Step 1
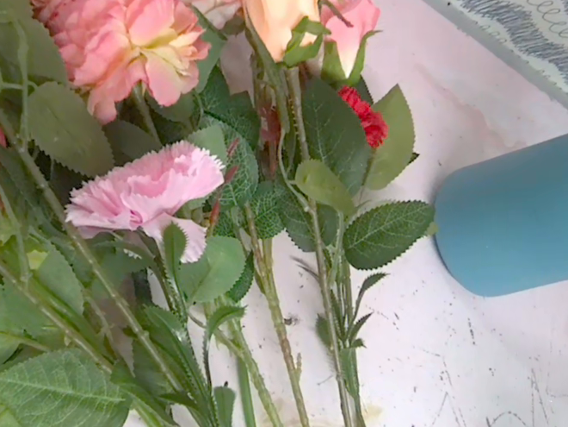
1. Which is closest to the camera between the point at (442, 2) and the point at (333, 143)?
The point at (333, 143), it seems.
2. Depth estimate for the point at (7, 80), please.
Somewhere near 227 millimetres.
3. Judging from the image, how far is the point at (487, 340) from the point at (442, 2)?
I get 295 millimetres.
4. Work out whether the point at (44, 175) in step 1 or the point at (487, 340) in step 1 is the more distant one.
the point at (487, 340) in step 1
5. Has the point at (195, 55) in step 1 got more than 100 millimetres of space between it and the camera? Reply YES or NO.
YES
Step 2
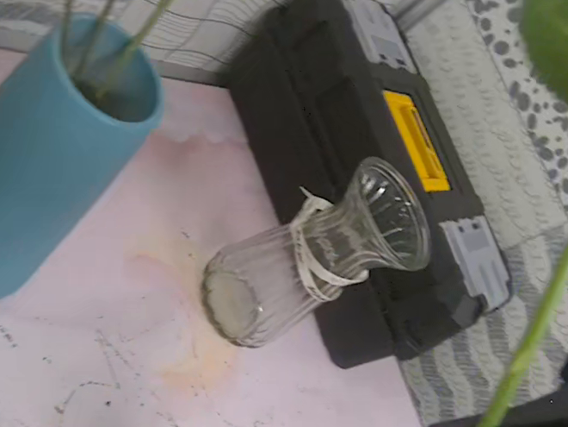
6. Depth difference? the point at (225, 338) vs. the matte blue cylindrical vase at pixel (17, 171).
That's about 273 millimetres.
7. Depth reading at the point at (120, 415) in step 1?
I'd estimate 256 millimetres.
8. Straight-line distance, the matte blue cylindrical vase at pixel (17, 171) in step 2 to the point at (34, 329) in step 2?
Just about 175 millimetres.
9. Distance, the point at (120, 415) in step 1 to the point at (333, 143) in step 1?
174 millimetres or so.
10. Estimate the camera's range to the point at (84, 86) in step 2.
Looks like 342 millimetres.
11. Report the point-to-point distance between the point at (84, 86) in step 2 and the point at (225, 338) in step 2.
Straight line: 317 millimetres.
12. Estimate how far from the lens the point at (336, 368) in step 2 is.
It's roughly 700 millimetres from the lens.
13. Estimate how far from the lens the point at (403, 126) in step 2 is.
Close to 677 millimetres.
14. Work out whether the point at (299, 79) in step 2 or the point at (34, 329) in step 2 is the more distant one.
The point at (299, 79) in step 2, by depth.
